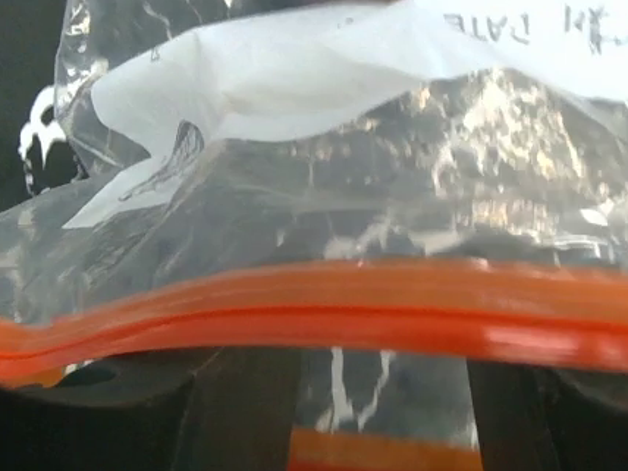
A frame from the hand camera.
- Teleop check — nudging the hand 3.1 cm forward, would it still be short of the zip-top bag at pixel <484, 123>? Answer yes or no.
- yes
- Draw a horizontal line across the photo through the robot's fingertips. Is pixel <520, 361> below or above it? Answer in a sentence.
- Pixel <520, 361> appears below the robot's fingertips in the photo.
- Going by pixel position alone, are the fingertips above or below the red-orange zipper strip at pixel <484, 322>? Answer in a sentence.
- In the image, the fingertips are above the red-orange zipper strip at pixel <484, 322>.
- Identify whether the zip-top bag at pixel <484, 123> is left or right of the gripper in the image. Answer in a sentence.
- The zip-top bag at pixel <484, 123> is positioned to the gripper's right.
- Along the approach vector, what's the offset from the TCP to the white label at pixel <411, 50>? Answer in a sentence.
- The axial distance from the jaws to the white label at pixel <411, 50> is 7.4 cm.
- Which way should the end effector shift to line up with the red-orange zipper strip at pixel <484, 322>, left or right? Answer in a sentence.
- Measured against the claw, the red-orange zipper strip at pixel <484, 322> lies right.
